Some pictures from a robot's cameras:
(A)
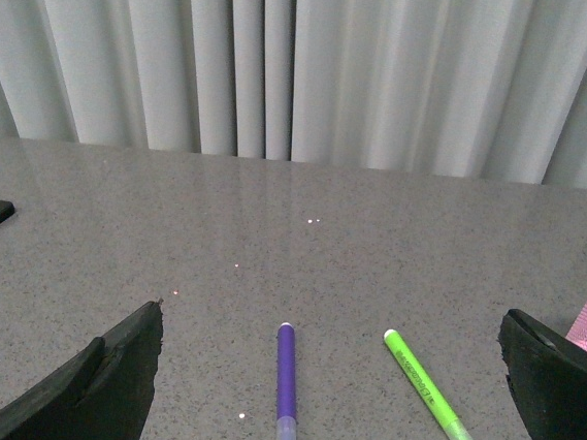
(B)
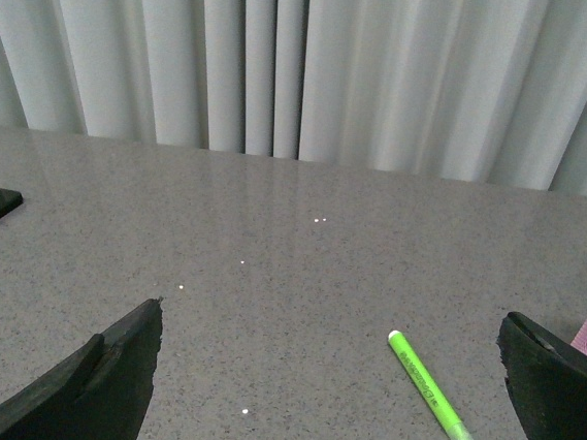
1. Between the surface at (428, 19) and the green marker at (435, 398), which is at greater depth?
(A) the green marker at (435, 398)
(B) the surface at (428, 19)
(B)
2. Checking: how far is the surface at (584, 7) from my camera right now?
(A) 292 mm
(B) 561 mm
(B)
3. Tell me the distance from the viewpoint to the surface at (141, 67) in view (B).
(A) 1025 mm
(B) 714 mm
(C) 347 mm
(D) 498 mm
(B)
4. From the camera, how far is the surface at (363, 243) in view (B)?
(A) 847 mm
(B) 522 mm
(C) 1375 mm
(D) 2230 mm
(B)
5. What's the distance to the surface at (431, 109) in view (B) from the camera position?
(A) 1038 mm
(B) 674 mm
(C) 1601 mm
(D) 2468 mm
(B)
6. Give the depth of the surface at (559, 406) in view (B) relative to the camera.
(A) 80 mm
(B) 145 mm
(A)
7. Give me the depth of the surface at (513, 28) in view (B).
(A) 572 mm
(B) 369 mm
(A)
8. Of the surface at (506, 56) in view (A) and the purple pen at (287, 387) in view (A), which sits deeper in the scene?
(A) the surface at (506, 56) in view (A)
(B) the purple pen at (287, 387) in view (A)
(A)
